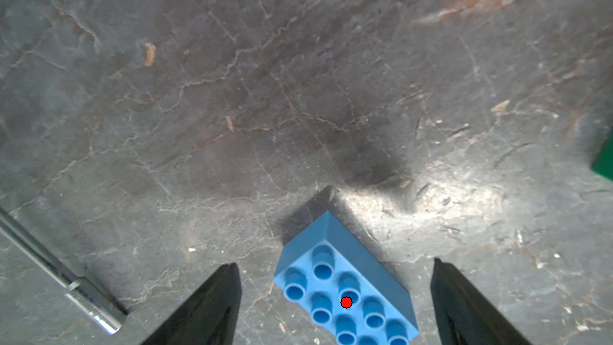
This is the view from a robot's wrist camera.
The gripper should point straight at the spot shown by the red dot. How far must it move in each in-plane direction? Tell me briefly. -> 6 mm to the right and 14 mm down, roughly.
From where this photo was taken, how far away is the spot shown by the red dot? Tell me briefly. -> Estimated at 103 mm.
